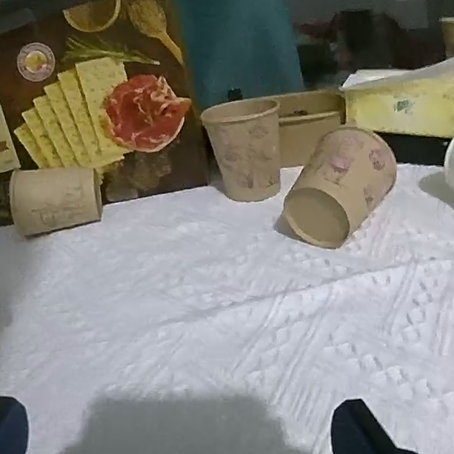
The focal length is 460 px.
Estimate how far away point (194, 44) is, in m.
0.483
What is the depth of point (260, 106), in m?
0.417
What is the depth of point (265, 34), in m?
0.467
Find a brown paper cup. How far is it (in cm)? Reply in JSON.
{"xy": [348, 174], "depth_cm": 29.9}
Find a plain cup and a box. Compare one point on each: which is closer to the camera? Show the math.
Plain cup: pixel (245, 127), depth ≈ 37.2 cm
Box: pixel (64, 70), depth ≈ 41.0 cm
Comparison: 37.2 < 41.0
Answer: plain cup
